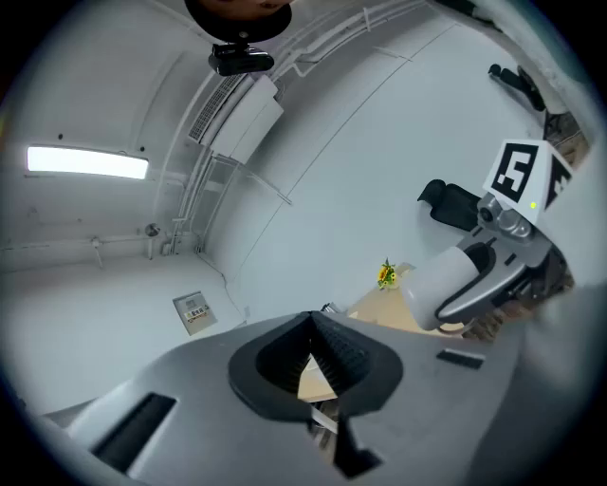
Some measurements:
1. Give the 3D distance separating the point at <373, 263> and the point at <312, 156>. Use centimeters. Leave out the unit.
129.6
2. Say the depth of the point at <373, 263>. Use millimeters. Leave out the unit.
1291
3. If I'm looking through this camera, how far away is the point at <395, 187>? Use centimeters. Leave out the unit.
113.5
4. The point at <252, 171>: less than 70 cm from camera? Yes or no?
No
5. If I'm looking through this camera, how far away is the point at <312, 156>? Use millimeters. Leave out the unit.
1437
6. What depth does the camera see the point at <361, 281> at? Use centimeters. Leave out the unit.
135.0
